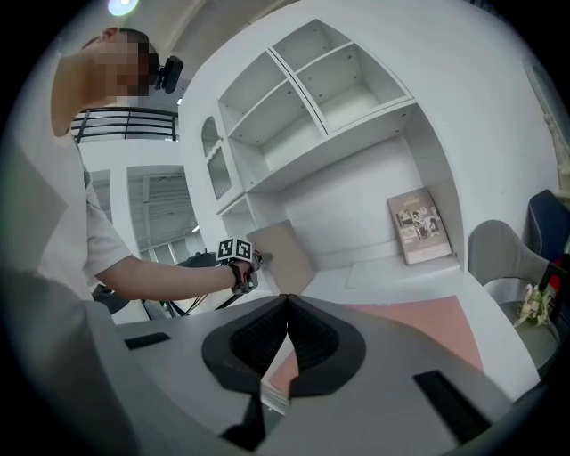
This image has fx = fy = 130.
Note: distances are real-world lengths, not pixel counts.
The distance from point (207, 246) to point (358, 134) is 169.6 centimetres.
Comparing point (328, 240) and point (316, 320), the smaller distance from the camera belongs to point (316, 320).
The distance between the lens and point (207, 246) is 146.0 centimetres.
